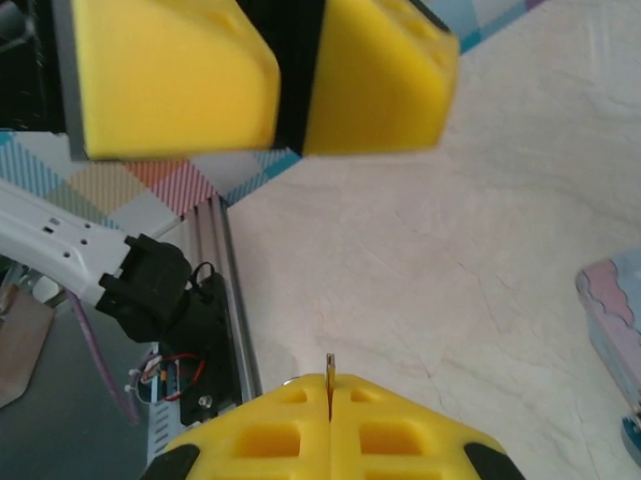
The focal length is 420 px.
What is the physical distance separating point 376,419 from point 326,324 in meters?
0.369

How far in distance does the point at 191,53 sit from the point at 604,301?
0.266 m

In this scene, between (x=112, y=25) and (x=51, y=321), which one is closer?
(x=112, y=25)

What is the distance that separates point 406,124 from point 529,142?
1.390ft

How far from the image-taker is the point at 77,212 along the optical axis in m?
0.696

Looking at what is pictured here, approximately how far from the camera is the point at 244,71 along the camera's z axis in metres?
0.067

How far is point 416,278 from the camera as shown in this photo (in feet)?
1.369

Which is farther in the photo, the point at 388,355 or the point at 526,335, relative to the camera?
the point at 388,355

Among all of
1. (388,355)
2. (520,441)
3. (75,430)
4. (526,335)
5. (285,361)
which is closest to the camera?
(520,441)

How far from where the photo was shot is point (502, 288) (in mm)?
365

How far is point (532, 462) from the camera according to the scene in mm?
275

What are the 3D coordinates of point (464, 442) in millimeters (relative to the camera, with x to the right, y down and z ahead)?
(22, 31, 63)

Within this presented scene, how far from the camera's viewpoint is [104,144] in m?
0.078

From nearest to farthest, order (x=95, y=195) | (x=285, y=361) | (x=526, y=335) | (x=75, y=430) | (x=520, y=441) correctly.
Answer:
1. (x=520, y=441)
2. (x=526, y=335)
3. (x=285, y=361)
4. (x=75, y=430)
5. (x=95, y=195)

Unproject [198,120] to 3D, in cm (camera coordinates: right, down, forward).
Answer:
(-2.1, -2.0, 7.2)

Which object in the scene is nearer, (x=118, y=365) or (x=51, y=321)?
(x=118, y=365)

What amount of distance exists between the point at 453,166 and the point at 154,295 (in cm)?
35.7

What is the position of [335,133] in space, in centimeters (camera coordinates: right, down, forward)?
(0.4, -3.1, 12.2)

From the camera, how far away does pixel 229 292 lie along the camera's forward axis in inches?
21.10

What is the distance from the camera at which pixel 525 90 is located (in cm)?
52.0

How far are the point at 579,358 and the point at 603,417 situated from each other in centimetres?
4.2

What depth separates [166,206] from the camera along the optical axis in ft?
2.415

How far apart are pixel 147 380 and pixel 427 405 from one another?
29.8 cm
